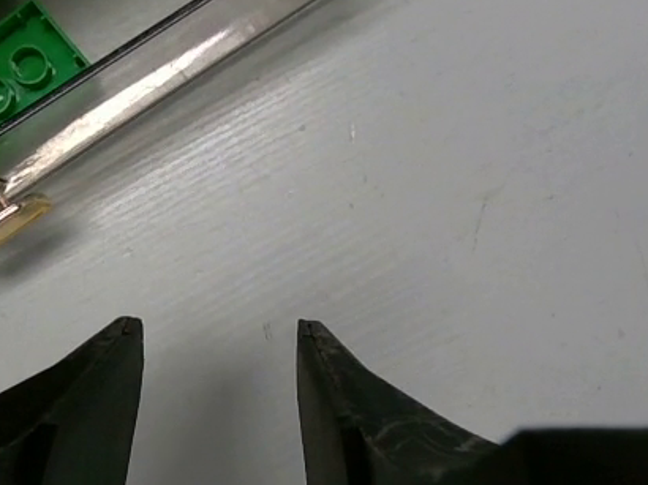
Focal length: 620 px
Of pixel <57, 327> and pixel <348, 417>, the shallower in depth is pixel <348, 417>.
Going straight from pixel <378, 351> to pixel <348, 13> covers 13.0 cm.
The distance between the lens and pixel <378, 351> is 24.3 cm.
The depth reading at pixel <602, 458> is 3.5 cm.
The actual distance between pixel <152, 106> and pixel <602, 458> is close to 21.4 cm.
